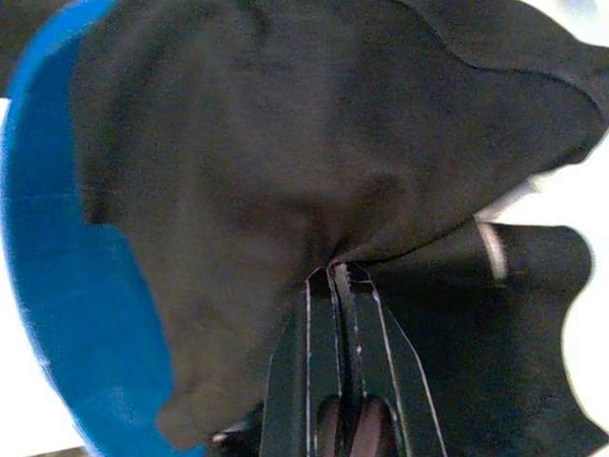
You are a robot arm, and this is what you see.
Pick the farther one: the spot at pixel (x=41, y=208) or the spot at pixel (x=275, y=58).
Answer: It would be the spot at pixel (x=41, y=208).
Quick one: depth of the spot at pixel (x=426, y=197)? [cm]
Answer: Roughly 9.6 cm.
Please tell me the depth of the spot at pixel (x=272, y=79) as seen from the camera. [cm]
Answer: Maybe 8.9 cm.
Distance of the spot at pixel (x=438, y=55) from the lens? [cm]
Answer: Its depth is about 9.5 cm.
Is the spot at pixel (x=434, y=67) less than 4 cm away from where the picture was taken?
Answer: no
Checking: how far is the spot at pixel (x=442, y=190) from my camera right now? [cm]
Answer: Roughly 9.6 cm.
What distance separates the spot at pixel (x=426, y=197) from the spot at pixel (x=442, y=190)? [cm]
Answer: About 0.4 cm.
